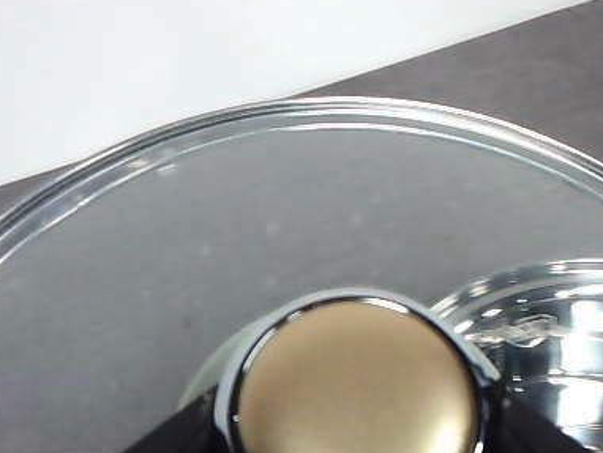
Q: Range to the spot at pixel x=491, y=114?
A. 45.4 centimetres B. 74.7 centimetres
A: B
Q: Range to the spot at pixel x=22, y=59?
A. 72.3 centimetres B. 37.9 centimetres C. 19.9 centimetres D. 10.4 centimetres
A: A
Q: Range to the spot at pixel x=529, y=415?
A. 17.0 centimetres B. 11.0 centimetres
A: B
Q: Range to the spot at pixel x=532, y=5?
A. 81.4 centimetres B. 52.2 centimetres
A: A
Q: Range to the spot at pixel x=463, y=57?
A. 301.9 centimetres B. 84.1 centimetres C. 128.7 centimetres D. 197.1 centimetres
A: B
